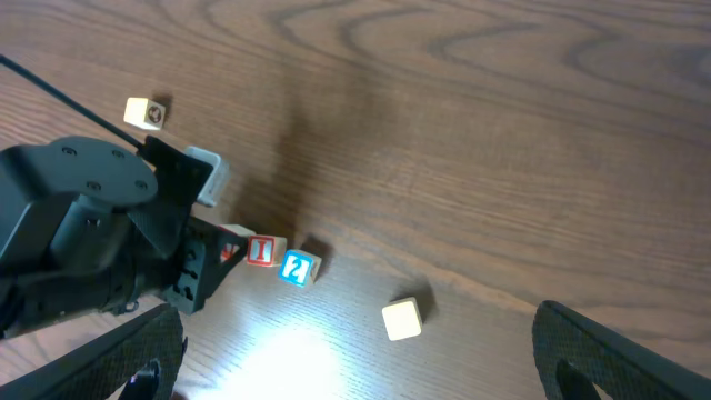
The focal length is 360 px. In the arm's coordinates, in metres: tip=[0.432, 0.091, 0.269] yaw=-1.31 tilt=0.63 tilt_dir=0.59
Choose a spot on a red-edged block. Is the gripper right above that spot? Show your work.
Red-edged block: pixel (268, 246)
Going straight down, the gripper lands at: (418, 278)
Gap right in the picture ≈ -0.149 m
Gap up in the picture ≈ 0.030 m
Picture right, in the arm's axes = (cos(yaw), sin(yaw)) = (cos(-1.31), sin(-1.31)) = (0.258, -0.966)
Picture up, in the arm's axes = (-sin(yaw), cos(yaw)) = (0.966, 0.258)
Move = gap right · picture right + gap up · picture up = -0.149 · (0.258, -0.966) + 0.030 · (0.966, 0.258) = (-0.009, 0.152) m
Goal = tip + move = (0.432, 0.091) + (-0.009, 0.152) = (0.423, 0.243) m
Length of the move = √((-0.009)² + 0.152²) = 0.152 m
Lined up (within 0.02 m)? 0.152 ≥ 0.02, so no
